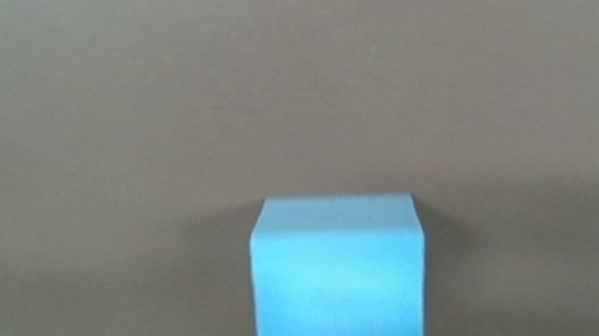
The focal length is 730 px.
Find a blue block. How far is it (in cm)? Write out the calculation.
Position in the image: (338, 299)
Edge pixels: (253, 304), (424, 298)
Size in the image = √((424 − 253)² + (304 − 298)²) = 171 px
Physical size ≈ 5.9 cm
Distance from the camera = focal length × physical size ÷ size in the image = 730 × 5.9 ÷ 171 = 25.2 cm
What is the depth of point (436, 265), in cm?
31.3
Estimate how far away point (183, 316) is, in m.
0.31
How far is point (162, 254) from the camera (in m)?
0.31
